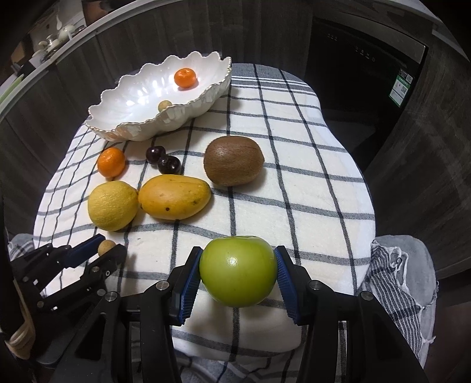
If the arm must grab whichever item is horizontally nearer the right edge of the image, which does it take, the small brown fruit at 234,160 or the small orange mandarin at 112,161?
the small brown fruit
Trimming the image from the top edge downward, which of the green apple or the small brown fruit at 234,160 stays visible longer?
the green apple
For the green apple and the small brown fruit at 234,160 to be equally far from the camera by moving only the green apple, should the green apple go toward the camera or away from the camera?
away from the camera
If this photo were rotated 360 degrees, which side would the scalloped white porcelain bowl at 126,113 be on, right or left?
left
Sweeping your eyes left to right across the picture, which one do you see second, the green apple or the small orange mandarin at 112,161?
the green apple
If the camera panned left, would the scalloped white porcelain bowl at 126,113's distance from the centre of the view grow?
no
